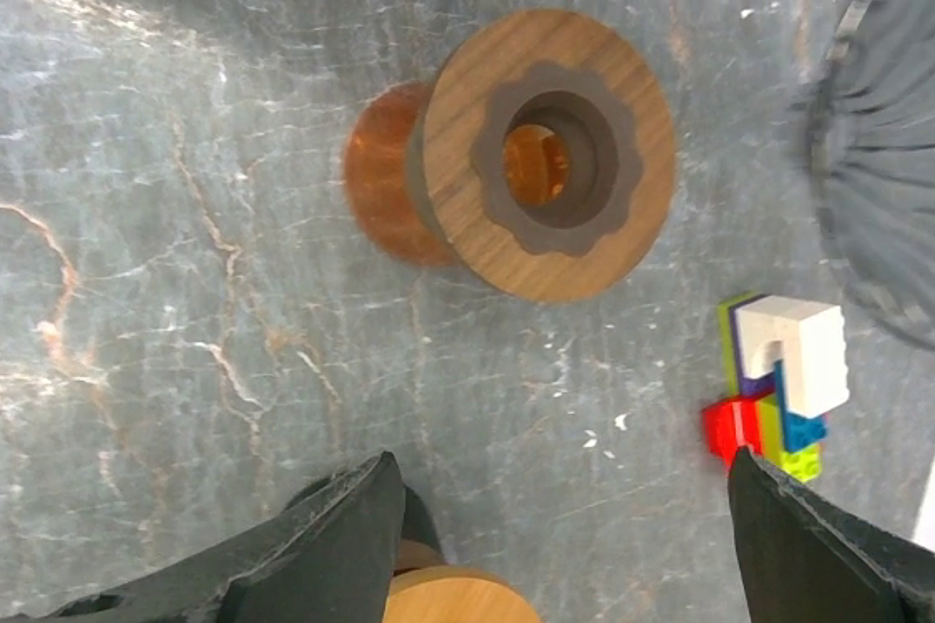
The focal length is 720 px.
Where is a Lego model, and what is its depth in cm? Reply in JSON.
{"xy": [784, 334], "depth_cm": 44.1}
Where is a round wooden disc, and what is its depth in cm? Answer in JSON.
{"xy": [538, 35], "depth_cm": 24.0}
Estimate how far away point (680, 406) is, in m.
0.490
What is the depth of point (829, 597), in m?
0.092
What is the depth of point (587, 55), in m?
0.249
